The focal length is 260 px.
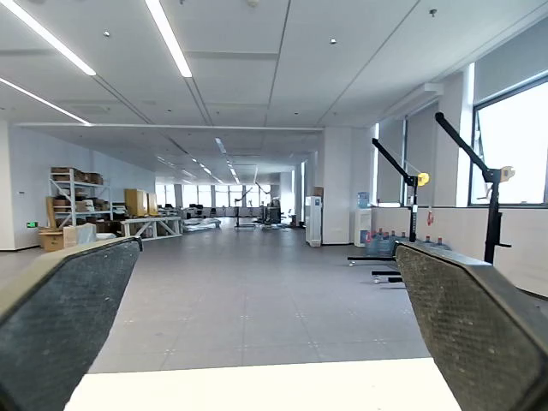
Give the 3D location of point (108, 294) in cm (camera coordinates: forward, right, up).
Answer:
(8.2, -5.2, -2.2)

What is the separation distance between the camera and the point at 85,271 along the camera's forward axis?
70 millimetres

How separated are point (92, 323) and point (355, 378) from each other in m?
0.367

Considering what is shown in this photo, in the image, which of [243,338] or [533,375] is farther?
[243,338]

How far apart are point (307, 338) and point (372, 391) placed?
1606 mm

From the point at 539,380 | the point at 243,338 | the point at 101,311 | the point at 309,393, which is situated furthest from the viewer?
the point at 243,338

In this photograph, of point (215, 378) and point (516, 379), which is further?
point (215, 378)

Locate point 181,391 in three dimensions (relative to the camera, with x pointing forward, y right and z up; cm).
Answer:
(32.4, -11.4, -20.9)

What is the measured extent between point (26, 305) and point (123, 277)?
3.9 centimetres

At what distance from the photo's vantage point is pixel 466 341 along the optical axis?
0.214ft

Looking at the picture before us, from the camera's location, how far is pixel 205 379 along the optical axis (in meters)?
0.349

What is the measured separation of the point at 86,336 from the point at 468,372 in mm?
101

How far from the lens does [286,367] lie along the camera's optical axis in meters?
0.375

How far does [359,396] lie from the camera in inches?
12.65

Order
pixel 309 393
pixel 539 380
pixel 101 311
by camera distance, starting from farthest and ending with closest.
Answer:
pixel 309 393 > pixel 101 311 > pixel 539 380

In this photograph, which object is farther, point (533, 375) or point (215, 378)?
point (215, 378)

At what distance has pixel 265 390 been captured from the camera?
0.328m

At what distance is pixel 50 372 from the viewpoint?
0.196 ft

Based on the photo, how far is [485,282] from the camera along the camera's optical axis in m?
0.060

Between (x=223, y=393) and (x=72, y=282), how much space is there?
0.319 metres

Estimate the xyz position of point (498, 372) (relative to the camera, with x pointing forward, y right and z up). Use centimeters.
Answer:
(5.5, 4.9, -3.2)

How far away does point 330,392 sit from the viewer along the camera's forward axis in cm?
32.7
